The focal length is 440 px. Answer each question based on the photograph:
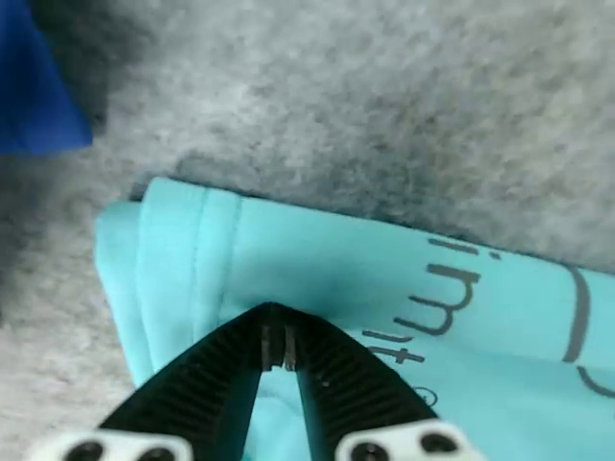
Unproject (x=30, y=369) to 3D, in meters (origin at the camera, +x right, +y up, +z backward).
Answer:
(-0.088, -0.047, -0.145)

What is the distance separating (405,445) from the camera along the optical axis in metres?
0.074

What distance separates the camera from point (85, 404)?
15.9 cm

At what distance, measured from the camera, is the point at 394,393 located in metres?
0.088

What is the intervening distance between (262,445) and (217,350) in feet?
0.252

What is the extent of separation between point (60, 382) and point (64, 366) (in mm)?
12

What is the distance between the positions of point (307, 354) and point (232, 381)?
0.062 ft

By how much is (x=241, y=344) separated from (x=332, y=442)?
34 mm

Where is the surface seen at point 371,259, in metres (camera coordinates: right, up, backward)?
(0.019, -0.008, -0.112)

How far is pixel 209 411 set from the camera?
85 mm

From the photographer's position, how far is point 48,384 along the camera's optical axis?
150mm

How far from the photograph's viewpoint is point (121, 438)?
0.247ft

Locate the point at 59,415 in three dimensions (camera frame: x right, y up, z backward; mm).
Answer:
(-90, -71, -165)

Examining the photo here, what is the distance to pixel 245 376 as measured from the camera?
0.331 ft

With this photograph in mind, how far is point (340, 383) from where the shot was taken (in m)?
0.092

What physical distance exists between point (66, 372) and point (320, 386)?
98mm

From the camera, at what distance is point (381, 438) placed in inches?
2.95

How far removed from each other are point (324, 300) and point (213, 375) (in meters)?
0.035
